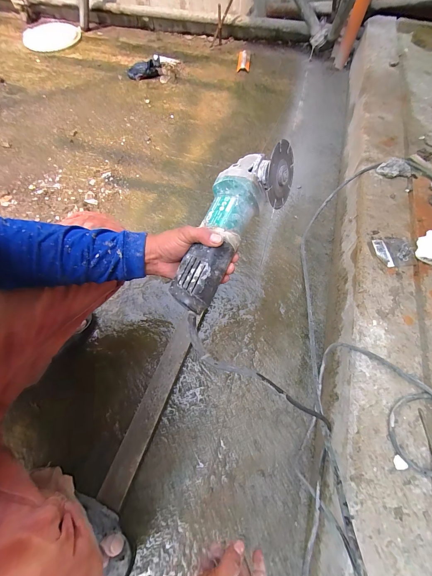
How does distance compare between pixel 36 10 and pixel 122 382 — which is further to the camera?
pixel 36 10

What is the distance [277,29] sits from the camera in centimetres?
113.8

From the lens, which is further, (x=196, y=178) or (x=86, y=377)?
(x=196, y=178)

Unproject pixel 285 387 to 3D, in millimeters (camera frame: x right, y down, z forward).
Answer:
(164, 230, 640)

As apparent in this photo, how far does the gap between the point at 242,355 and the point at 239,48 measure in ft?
4.925

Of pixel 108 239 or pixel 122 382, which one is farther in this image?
pixel 122 382

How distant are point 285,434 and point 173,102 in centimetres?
128.0

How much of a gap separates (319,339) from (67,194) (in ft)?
3.018

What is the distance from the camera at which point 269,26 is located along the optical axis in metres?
1.128

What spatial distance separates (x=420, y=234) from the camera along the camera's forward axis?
1.916ft

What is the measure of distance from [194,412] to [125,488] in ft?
0.587

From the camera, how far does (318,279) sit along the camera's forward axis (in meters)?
0.749

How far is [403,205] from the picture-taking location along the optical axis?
24.28 inches

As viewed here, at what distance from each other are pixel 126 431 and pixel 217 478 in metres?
0.215

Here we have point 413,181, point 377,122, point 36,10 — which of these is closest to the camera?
point 413,181

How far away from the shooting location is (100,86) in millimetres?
1124

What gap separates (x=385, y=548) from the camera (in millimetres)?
390

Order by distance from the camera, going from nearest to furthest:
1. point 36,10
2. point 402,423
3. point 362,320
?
point 402,423 < point 362,320 < point 36,10

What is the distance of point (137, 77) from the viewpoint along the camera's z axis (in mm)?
1145

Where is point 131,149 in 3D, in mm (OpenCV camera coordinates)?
(-325, -539, 968)

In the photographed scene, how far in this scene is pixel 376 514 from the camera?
1.324 ft

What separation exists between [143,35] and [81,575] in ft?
6.273

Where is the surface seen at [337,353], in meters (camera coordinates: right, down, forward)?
(0.260, 0.135, 0.573)
